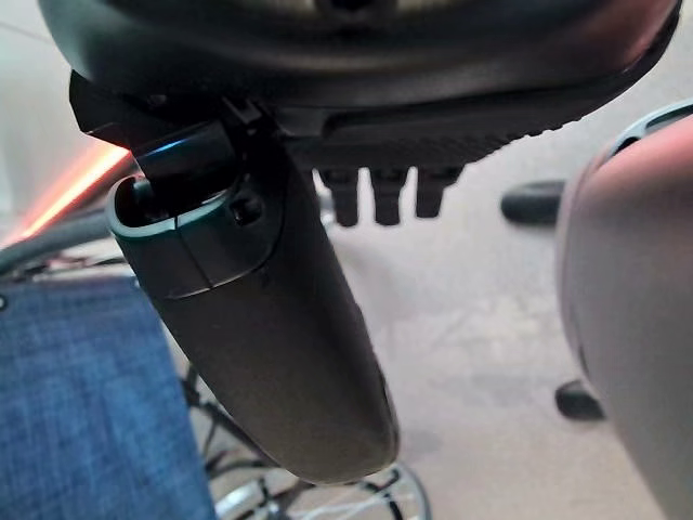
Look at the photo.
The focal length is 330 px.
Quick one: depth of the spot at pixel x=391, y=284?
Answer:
65.4cm.
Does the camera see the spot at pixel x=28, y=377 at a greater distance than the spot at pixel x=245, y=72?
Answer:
Yes.
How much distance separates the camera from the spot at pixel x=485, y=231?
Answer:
56.1cm.
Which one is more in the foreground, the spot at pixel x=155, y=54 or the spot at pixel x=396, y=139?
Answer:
The spot at pixel x=155, y=54.
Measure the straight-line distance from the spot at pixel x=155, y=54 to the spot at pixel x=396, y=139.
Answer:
4.2cm.
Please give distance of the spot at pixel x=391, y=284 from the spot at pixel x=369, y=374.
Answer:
58.1cm.
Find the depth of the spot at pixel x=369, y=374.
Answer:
8.0cm.
